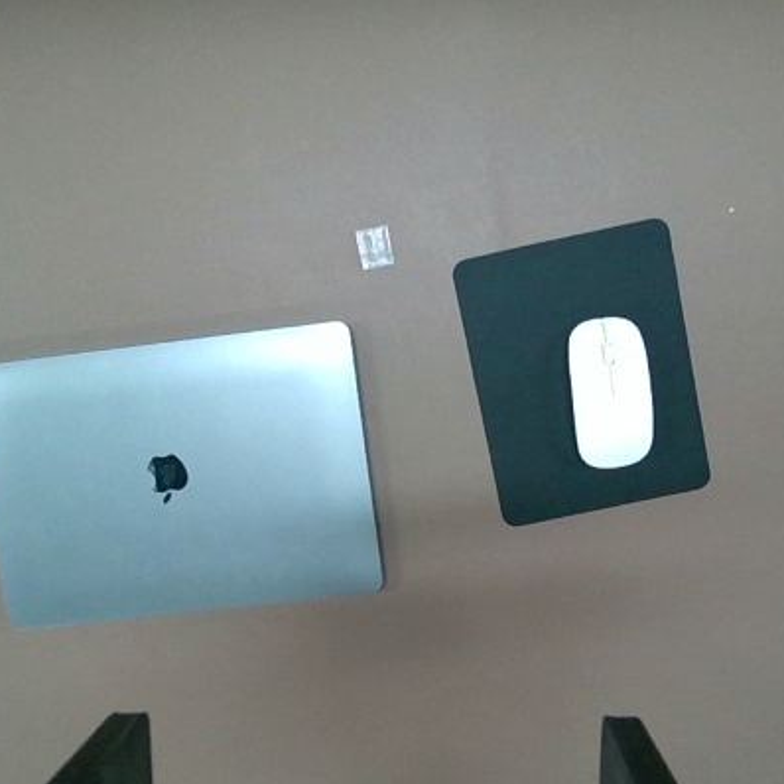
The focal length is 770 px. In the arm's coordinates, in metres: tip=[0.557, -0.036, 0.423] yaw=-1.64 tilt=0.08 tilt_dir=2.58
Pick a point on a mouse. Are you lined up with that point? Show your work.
Mouse: at (609, 373)
Where the gripper would land: (433, 438)
Error right in the picture ≈ 0.131 m
Error up in the picture ≈ 0.048 m
Picture right, in the arm's axes = (cos(yaw), sin(yaw)) = (cos(-1.64), sin(-1.64)) = (-0.069, -0.998)
Picture up, in the arm's axes = (-sin(yaw), cos(yaw)) = (0.998, -0.069)
Move = error right × picture right + error up × picture up = 0.131 × (-0.069, -0.998) + 0.048 × (0.998, -0.069) = (0.039, -0.134) m
Target = tip + move = (0.557, -0.036) + (0.039, -0.134) = (0.596, -0.170) m
Distance to move = √(0.039² + (-0.134)²) = 0.140 m
Lined up (within 0.02 m)? 0.140 ≥ 0.02, so no
